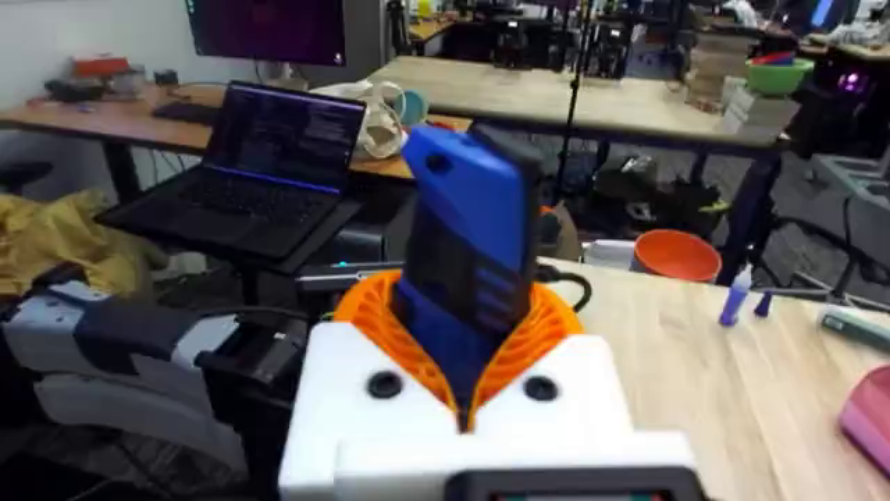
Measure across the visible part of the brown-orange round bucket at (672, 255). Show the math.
Real size ≈ 15.1 cm
Opposite edges: (634, 247), (721, 262)
Size in pixels = √((721 − 634)² + (262 − 247)²) = 88 px
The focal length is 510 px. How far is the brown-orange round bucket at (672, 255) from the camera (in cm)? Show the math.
Distance = focal length × real size ÷ size in pixels = 510 × 15.1 ÷ 88 = 87.5 cm
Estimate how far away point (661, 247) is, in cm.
95.9
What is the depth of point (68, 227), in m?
1.325
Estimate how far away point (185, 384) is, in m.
0.371
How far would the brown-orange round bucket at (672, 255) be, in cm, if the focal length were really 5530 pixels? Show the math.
Distance = focal length × real size ÷ size in pixels = 5530 × 15.1 ÷ 88 = 948.9 cm
